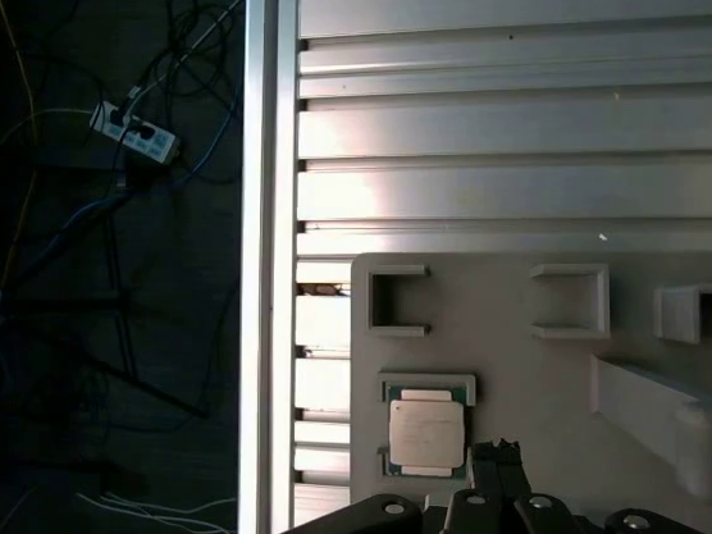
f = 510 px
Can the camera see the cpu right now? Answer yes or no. Yes.
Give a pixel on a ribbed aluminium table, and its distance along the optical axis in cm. x=543, y=154, 29.9 cm
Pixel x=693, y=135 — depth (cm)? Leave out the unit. 28.3
